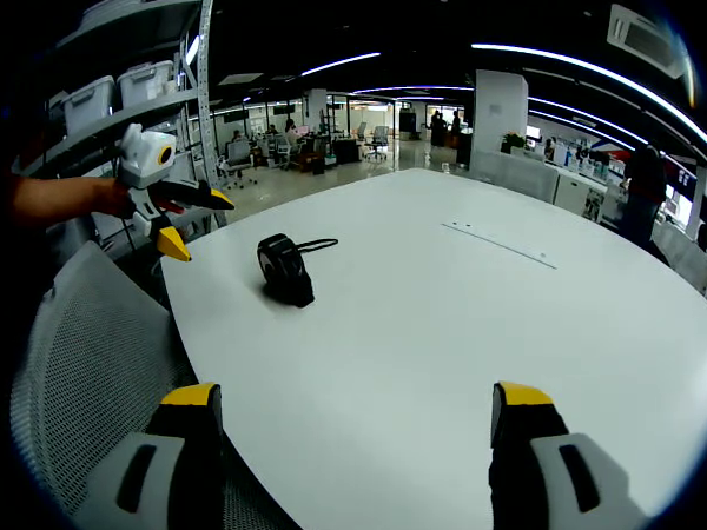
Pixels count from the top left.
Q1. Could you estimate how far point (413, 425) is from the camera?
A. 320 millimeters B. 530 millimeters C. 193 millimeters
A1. C. 193 millimeters

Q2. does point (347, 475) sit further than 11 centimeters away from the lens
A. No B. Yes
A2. B. Yes

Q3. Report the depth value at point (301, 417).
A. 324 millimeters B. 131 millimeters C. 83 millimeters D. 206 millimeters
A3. D. 206 millimeters

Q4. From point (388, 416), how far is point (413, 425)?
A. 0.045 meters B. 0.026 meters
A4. B. 0.026 meters

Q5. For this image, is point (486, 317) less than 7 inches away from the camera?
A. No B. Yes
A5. A. No

